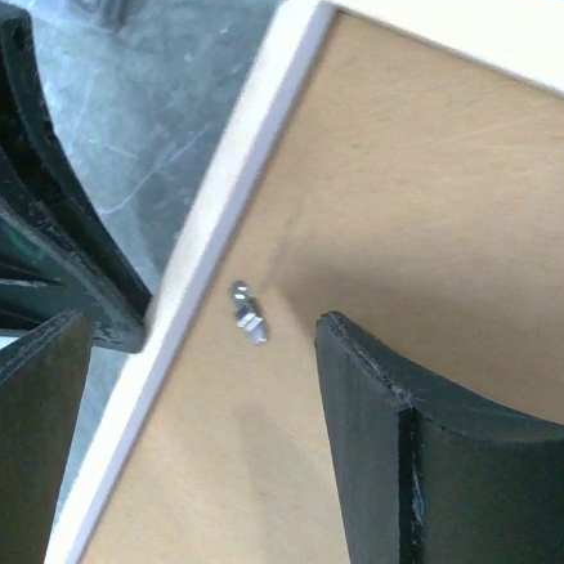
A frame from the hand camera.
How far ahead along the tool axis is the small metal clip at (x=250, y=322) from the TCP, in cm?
Roughly 1.7 cm.
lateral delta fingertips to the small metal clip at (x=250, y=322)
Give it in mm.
14 mm to the right.
